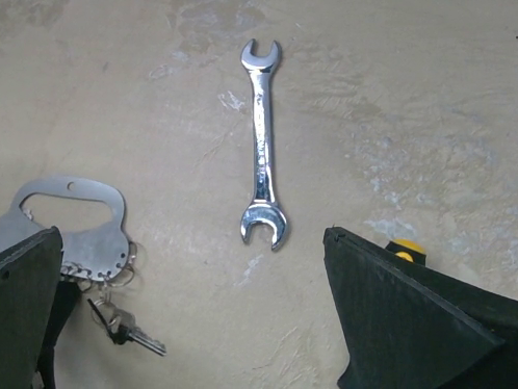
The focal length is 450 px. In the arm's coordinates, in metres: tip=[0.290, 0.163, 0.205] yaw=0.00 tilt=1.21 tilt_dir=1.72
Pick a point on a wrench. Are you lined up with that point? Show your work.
Wrench: at (262, 212)
Spot straight below the gripper: (300, 274)
Error right in the picture ≈ -0.023 m
Error up in the picture ≈ 0.044 m
Picture right, in the arm's axes = (cos(yaw), sin(yaw)) = (cos(0.00), sin(0.00)) = (1.000, 0.000)
Picture up, in the arm's axes = (-sin(yaw), cos(yaw)) = (0.000, 1.000)
Move = error right × picture right + error up × picture up = -0.023 × (1.000, 0.000) + 0.044 × (0.000, 1.000) = (-0.023, 0.044) m
New position = tip + move = (0.290, 0.163) + (-0.023, 0.044) = (0.267, 0.207) m
Length of the move = √((-0.023)² + 0.044²) = 0.050 m
Lined up (within 0.02 m)? 0.050 ≥ 0.02, so no
